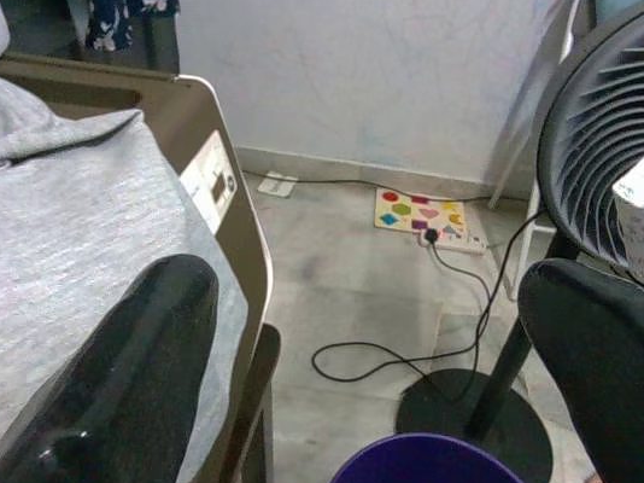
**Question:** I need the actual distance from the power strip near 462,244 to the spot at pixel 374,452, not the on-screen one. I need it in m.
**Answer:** 0.90 m

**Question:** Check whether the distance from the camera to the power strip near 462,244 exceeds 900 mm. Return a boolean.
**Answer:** true

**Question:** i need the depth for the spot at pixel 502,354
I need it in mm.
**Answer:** 791 mm

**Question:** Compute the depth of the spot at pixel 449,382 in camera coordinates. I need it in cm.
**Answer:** 101 cm

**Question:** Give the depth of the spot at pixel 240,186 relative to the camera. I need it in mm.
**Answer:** 410 mm

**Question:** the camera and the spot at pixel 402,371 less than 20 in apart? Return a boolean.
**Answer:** false

